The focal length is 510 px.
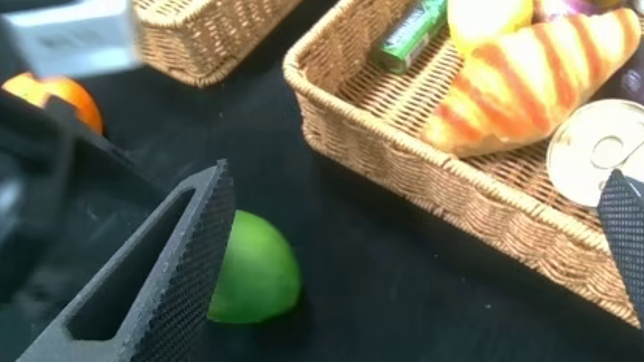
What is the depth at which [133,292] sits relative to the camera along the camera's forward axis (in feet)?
0.32

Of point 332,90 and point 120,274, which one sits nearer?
point 120,274

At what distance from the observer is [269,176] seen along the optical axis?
0.37 meters

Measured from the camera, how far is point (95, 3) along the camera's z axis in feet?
0.64

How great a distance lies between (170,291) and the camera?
0.307ft

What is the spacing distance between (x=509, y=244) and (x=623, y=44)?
0.472 feet

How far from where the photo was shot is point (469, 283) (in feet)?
1.01

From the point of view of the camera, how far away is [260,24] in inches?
17.43

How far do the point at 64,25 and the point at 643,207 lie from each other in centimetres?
19.4

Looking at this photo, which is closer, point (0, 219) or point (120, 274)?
point (120, 274)

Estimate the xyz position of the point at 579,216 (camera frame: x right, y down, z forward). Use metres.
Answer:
(0.168, 0.023, 0.312)

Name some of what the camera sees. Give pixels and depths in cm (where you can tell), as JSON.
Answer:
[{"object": "orange", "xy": [83, 103]}, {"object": "lime", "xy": [254, 269], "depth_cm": 27.7}]

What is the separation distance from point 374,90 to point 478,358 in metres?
0.22

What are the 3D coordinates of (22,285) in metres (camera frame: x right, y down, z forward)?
(-0.119, 0.042, 0.213)

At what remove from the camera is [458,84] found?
32.1cm

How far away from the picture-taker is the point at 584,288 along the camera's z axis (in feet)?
0.93

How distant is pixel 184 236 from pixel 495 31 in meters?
0.31
